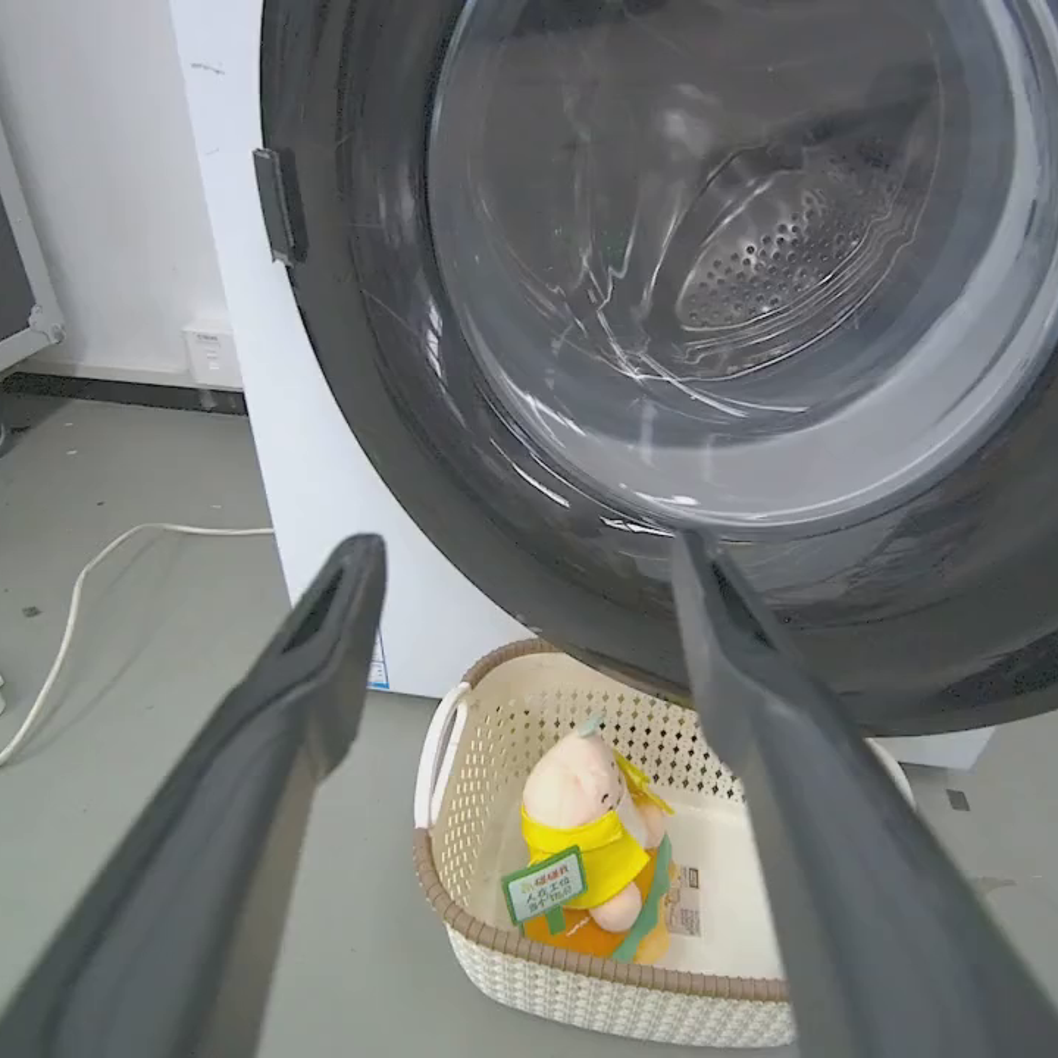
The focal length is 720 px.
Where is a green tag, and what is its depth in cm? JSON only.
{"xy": [544, 885], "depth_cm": 42.9}
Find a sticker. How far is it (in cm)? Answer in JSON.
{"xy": [681, 900], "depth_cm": 54.7}
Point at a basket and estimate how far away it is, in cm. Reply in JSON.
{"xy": [554, 999], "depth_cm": 42.5}
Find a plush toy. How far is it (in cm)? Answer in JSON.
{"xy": [578, 823], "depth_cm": 45.2}
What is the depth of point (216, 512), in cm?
98.8
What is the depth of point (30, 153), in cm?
102.2
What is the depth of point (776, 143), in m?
0.410
